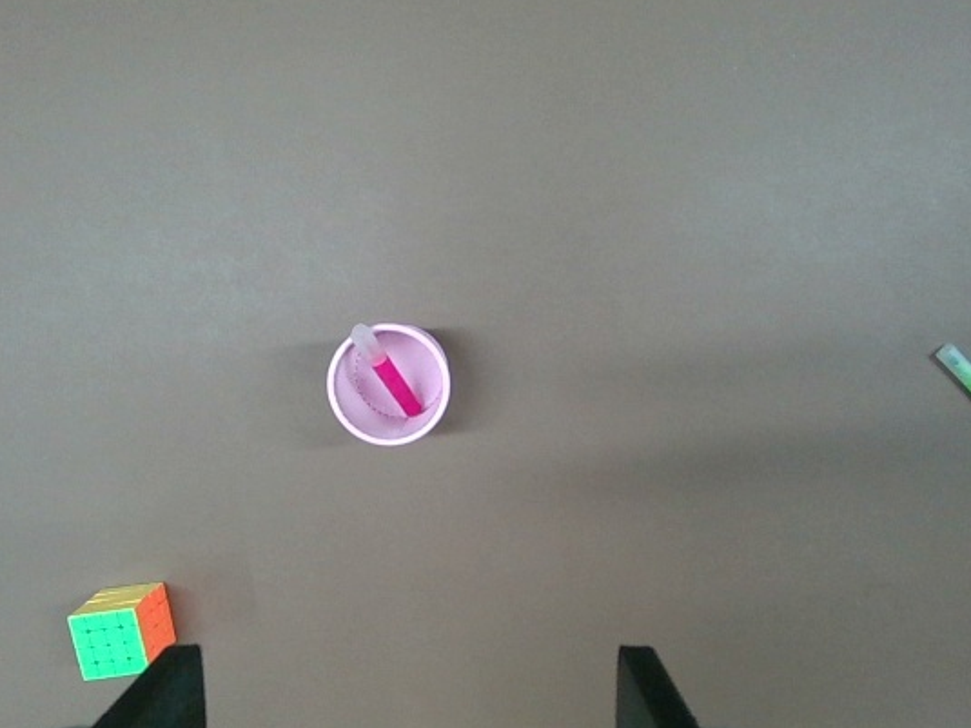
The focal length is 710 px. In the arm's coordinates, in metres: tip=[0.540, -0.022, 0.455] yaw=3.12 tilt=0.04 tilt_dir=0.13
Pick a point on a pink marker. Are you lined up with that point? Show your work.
Pink marker: at (363, 338)
Where the gripper would land: (463, 445)
Gap right in the image ≈ -0.066 m
Gap up in the image ≈ 0.092 m
Image right, in the arm's axes = (cos(yaw), sin(yaw)) = (cos(3.12), sin(3.12)) = (-1.000, 0.022)
Image up, in the arm's axes = (-sin(yaw), cos(yaw)) = (-0.022, -1.000)
Move = gap right × image right + gap up × image up = -0.066 × (-1.000, 0.022) + 0.092 × (-0.022, -1.000) = (0.064, -0.093) m
New position = tip + move = (0.540, -0.022) + (0.064, -0.093) = (0.604, -0.115) m
Length of the move = √(0.064² + (-0.093)²) = 0.113 m
Lined up (within 0.02 m)? 0.113 ≥ 0.02, so no
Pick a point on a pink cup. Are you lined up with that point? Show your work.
Pink cup: at (363, 405)
Where the gripper would land: (463, 445)
Gap right in the image ≈ -0.082 m
Gap up in the image ≈ 0.038 m
Image right, in the arm's axes = (cos(yaw), sin(yaw)) = (cos(3.12), sin(3.12)) = (-1.000, 0.022)
Image up, in the arm's axes = (-sin(yaw), cos(yaw)) = (-0.022, -1.000)
Move = gap right × image right + gap up × image up = -0.082 × (-1.000, 0.022) + 0.038 × (-0.022, -1.000) = (0.081, -0.040) m
New position = tip + move = (0.540, -0.022) + (0.081, -0.040) = (0.621, -0.062) m
Length of the move = √(0.081² + (-0.040)²) = 0.090 m
Lined up (within 0.02 m)? 0.090 ≥ 0.02, so no
